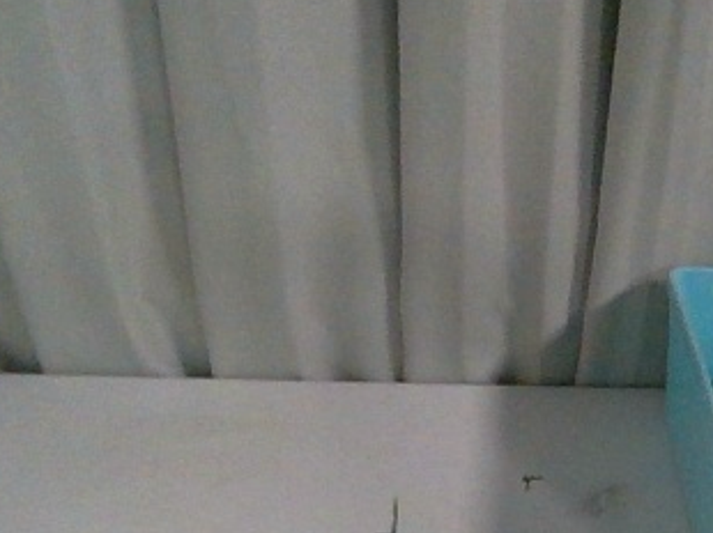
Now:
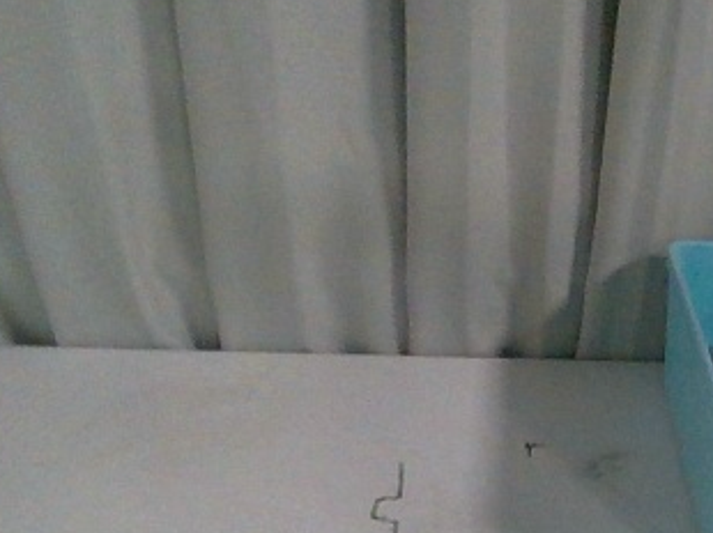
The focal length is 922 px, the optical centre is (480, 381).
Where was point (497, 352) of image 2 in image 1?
[495, 379]
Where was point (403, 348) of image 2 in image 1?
[398, 375]
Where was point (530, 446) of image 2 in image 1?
[528, 480]
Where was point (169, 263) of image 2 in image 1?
[157, 288]
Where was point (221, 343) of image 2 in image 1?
[212, 370]
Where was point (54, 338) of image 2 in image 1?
[39, 366]
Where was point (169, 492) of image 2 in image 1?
[155, 529]
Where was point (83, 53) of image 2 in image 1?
[67, 76]
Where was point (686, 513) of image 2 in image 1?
out of view
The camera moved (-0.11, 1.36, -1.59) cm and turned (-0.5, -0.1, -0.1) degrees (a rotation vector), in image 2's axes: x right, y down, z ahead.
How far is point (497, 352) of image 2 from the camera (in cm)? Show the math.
In image 1: (495, 379)
Lens distortion: small
Without the rotation = (495, 379) rotated by (0.5, 0.1, 0.1) degrees = (497, 371)
Parallax in y = 371 - 352 = 19 px
Pixels from centre = 371 - 381 = -10 px
Depth = (focal length · move down - pixels from centre · move ahead) / parallax = (922 · 1.36 - (-10) · (-1.59)) / 19 = (1253.92 - 15.9) / 19 = 1238.02 / 19 = 65.2 cm
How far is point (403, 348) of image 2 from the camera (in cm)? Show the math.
In image 1: (398, 375)
Lens distortion: small
Without the rotation = (398, 375) rotated by (0.5, 0.1, 0.1) degrees = (400, 367)
Parallax in y = 367 - 348 = 19 px
Pixels from centre = 367 - 381 = -14 px
Depth = (focal length · move down - pixels from centre · move ahead) / parallax = (922 · 1.36 - (-14) · (-1.59)) / 19 = (1253.92 - 22.26) / 19 = 1231.66 / 19 = 64.8 cm
